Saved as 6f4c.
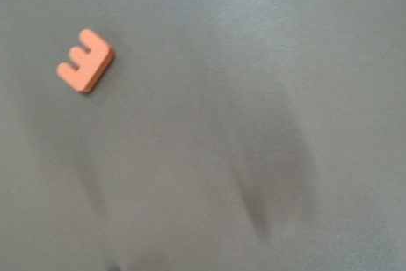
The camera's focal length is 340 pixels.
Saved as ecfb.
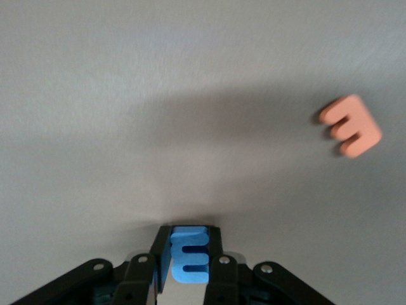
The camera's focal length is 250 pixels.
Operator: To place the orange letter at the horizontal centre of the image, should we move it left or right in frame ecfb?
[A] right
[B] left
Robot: [B] left
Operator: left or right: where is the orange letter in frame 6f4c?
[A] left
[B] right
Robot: [A] left
